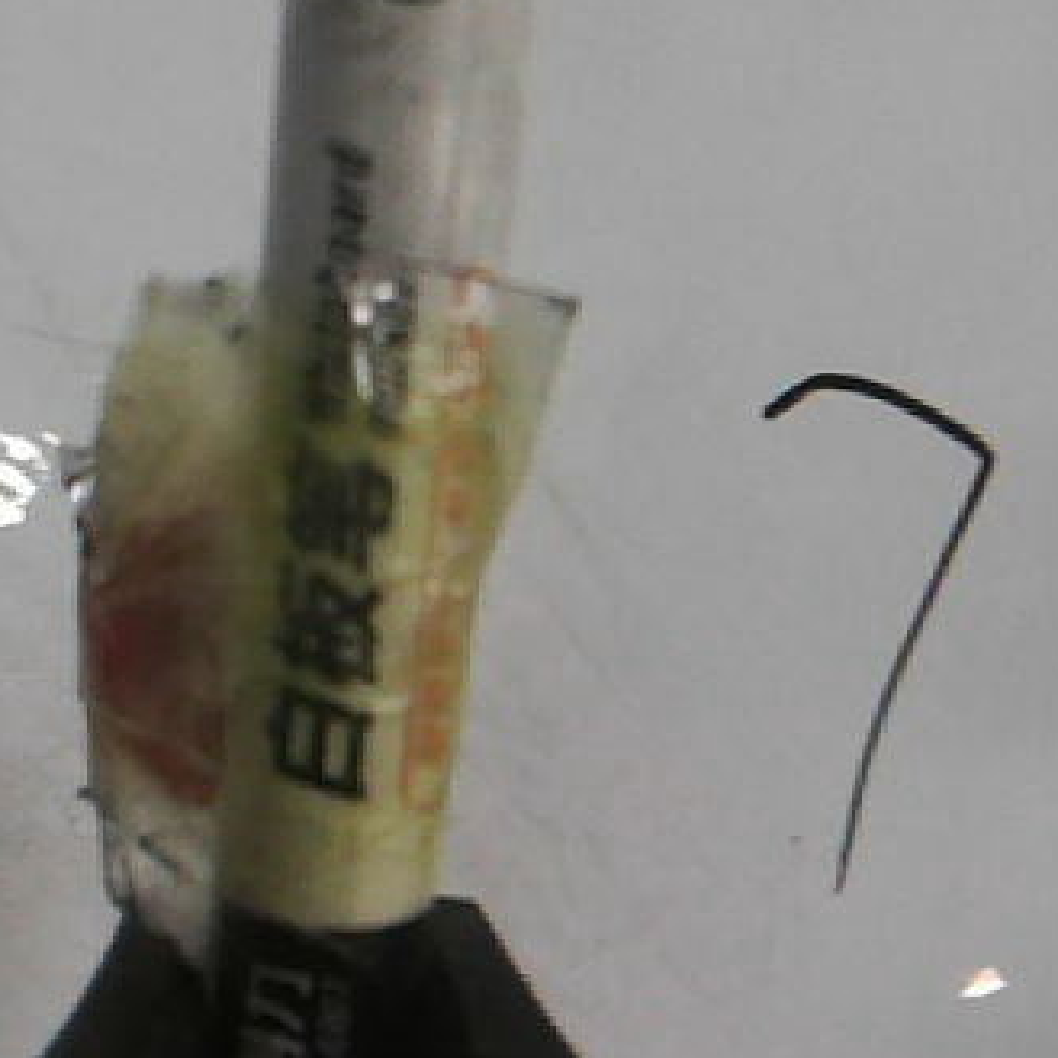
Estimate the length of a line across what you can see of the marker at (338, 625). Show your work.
Physical size ≈ 1.3 cm
Edge pixels: (243, 618), (464, 635)
Apparent size = √((464 − 243)² + (635 − 618)²) = 222 px
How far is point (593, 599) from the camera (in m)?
0.235
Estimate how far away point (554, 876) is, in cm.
23.9
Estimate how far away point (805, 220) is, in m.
0.242
